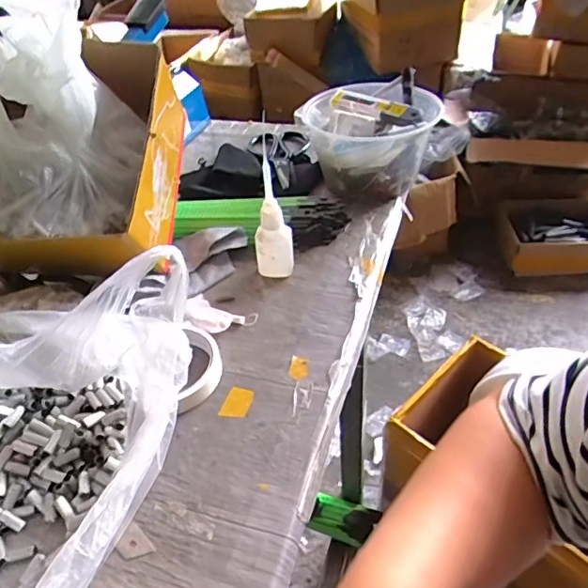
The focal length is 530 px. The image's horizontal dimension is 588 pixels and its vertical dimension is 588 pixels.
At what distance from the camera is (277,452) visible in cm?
39.5

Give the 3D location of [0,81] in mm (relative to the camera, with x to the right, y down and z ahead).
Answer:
(-251, -182, 455)

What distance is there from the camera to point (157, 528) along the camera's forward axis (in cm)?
35.9

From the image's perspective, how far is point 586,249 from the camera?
1394 mm

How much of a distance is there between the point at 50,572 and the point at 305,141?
1.915 feet

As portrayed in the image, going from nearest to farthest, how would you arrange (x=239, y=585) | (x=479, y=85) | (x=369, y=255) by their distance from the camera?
(x=239, y=585), (x=369, y=255), (x=479, y=85)

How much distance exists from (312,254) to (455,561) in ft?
1.162

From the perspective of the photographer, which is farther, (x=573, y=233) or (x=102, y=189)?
(x=573, y=233)

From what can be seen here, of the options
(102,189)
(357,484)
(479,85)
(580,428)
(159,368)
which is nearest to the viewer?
(580,428)

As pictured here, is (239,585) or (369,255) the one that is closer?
(239,585)

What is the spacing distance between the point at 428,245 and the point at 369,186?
894 mm

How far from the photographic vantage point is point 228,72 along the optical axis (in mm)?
1787

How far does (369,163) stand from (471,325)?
35.51 inches

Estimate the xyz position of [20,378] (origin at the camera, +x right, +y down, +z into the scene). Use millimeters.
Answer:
(-198, 61, 385)

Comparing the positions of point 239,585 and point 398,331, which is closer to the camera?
point 239,585

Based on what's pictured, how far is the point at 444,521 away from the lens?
28.1cm

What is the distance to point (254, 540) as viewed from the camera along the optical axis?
0.348 metres

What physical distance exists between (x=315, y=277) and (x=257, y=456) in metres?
0.203

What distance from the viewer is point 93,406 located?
409 mm

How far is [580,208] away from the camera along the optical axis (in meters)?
1.451

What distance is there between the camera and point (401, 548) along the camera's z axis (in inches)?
10.40

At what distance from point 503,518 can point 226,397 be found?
228 millimetres

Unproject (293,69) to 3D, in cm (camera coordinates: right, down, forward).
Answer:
(-0.1, -64.4, 153.0)
